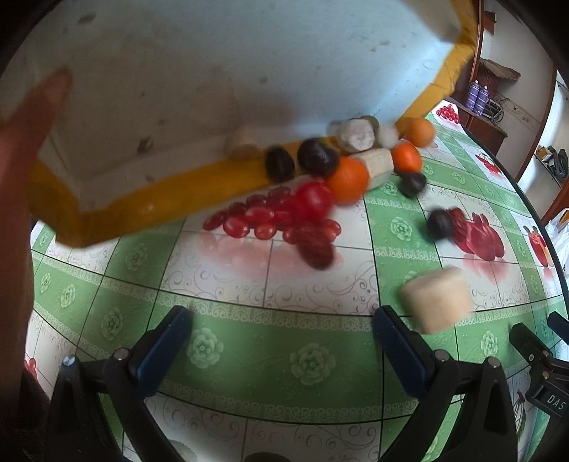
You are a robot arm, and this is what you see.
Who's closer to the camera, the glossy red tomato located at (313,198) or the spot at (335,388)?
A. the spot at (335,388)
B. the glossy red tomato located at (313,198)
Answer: A
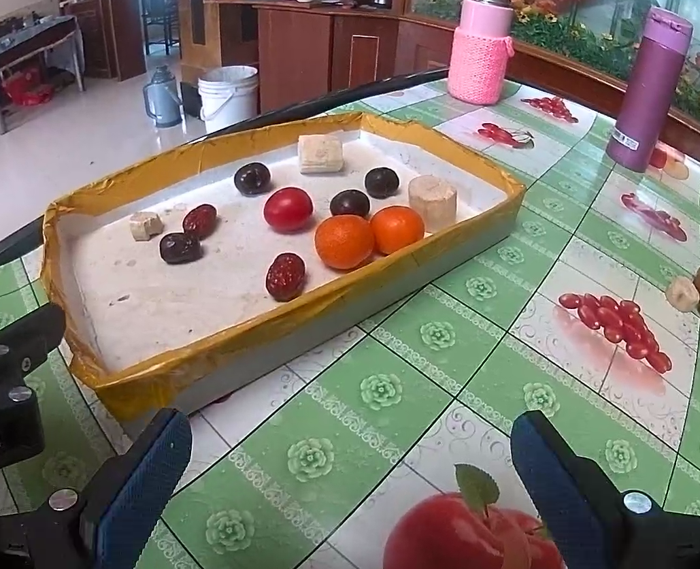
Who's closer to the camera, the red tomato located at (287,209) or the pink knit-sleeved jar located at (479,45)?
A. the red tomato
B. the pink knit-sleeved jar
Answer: A
